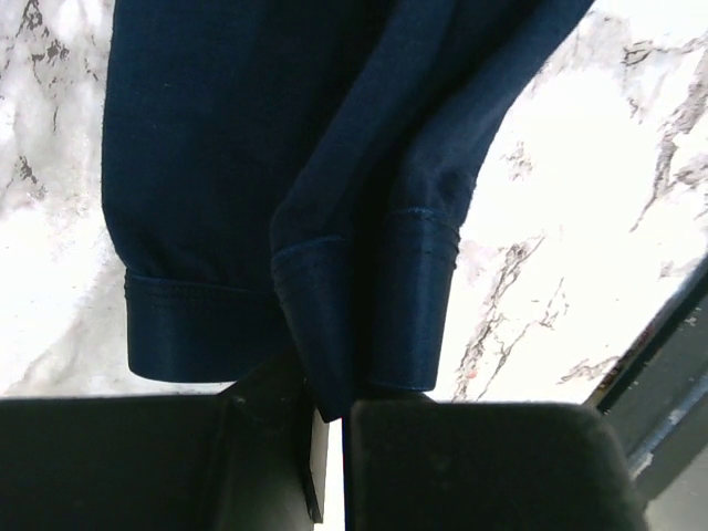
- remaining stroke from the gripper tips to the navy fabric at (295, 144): 3.1 centimeters
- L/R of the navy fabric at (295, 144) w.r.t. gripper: left
